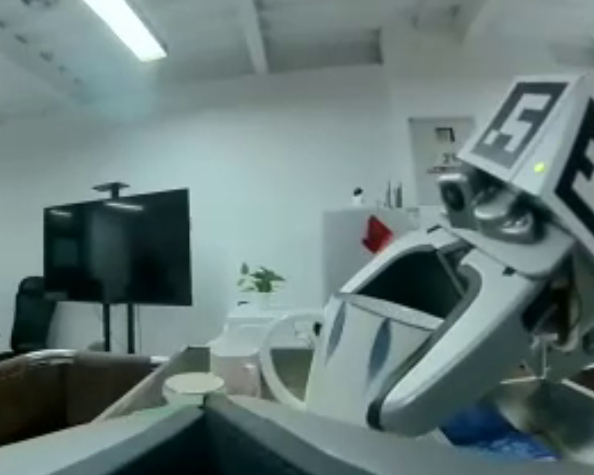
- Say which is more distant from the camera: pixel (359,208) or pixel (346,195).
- That's pixel (346,195).
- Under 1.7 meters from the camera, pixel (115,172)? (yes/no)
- No
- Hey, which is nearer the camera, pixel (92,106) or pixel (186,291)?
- Pixel (186,291) is in front.
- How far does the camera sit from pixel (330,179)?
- The depth is 2.45 meters.
